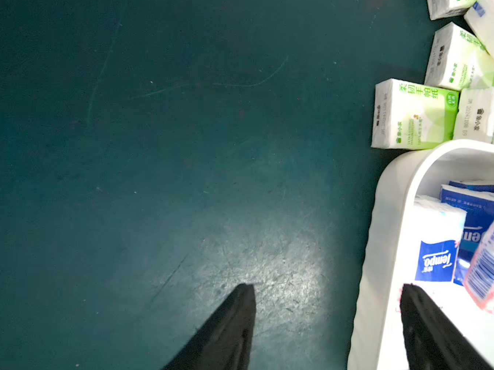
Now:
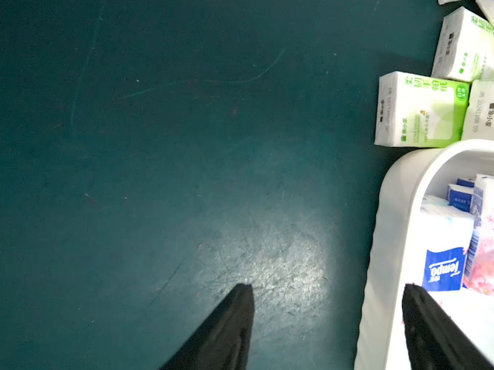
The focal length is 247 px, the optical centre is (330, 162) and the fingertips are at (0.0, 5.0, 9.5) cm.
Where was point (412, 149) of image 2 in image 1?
[406, 151]
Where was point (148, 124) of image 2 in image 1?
[160, 123]
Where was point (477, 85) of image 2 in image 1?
[466, 92]
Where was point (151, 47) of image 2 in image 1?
[165, 51]
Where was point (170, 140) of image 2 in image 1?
[180, 138]
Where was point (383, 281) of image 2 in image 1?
[377, 273]
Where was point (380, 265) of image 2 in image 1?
[375, 258]
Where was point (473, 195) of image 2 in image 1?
[463, 195]
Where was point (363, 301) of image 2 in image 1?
[358, 295]
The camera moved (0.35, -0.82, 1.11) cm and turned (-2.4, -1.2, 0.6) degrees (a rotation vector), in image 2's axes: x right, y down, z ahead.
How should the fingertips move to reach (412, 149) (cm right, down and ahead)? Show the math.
In image 1: (406, 151)
Lens distortion: small
Without the rotation = (406, 151) rotated by (2.4, 1.2, -0.6) degrees = (412, 140)
Disparity in y = 140 - 149 = -9 px, too small to triangulate
Depth ~ 21.8 cm
Right of the camera ~ 7.3 cm
Down from the camera ~ -1.0 cm
From the fingertips = (right, down, depth) - fingertips = (7.3, -1.0, 21.8) - (0.0, 5.0, 9.5) = (7.3, -6.0, 12.3) cm
Between the fingers? no
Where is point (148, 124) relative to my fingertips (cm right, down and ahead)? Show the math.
In image 1: (160, 123)
Lens distortion: small
Without the rotation = (160, 123) rotated by (2.4, 1.2, -0.6) degrees = (166, 115)
Disparity in x = 166 - 148 = 18 px
Pixels from centre = 166 - 330 = -164 px
Depth = (focal length * move right - pixels from centre * move ahead) / disparity = (247 * 0.35 - (-164) * 1.11) / 18 = (86.45 - (-182.04)) / 18 = 268.49 / 18 = 14.9 cm
Right of the camera ~ -11.0 cm
Down from the camera ~ -2.1 cm
From the fingertips = (right, down, depth) - fingertips = (-11.0, -2.1, 14.9) - (0.0, 5.0, 9.5) = (-11.0, -7.1, 5.4) cm
Between the fingers? no
